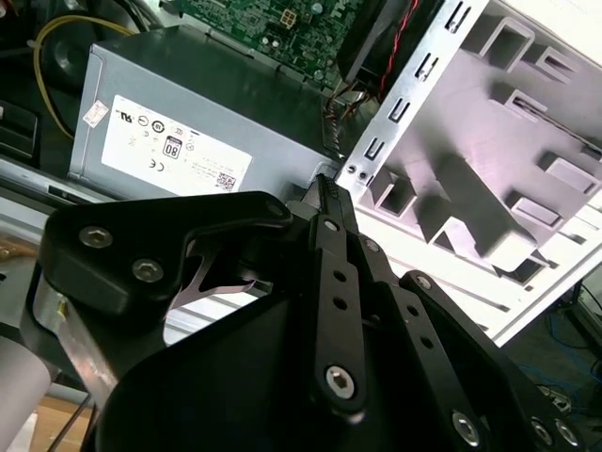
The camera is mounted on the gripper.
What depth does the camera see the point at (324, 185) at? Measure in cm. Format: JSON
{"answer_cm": 15.7}
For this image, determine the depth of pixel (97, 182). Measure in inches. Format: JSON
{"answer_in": 8.6}
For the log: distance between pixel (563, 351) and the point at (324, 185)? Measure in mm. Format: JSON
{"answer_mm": 1919}
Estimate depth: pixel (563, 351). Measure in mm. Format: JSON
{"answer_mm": 1596}
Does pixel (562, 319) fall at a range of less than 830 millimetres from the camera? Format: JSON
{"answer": false}
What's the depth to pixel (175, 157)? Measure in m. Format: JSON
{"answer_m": 0.208}
